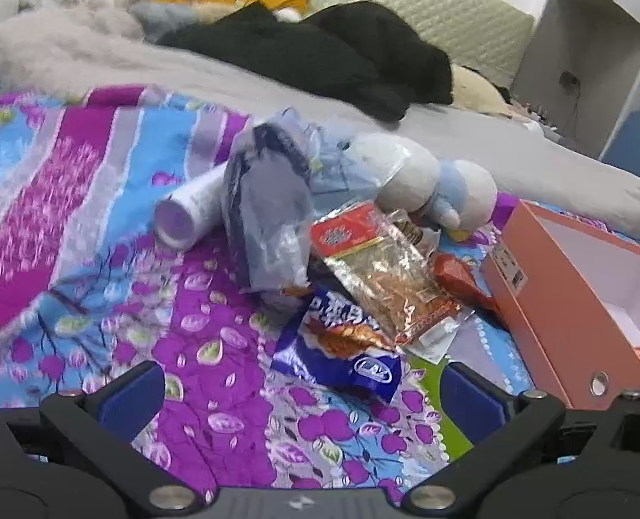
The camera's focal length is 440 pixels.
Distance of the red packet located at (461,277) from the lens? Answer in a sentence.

The red packet located at (461,277) sits about 451 millimeters away.

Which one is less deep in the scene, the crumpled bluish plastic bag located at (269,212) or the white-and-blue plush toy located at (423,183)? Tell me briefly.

Going with the crumpled bluish plastic bag.

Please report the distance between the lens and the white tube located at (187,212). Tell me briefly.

Close to 405 millimeters.

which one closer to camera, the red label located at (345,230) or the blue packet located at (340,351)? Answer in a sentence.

The blue packet is closer to the camera.

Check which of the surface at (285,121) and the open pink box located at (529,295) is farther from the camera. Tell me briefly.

The open pink box located at (529,295), I'd say.

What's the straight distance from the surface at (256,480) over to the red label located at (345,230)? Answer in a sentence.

I get 290 millimeters.

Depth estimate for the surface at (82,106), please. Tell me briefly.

About 553 millimeters.

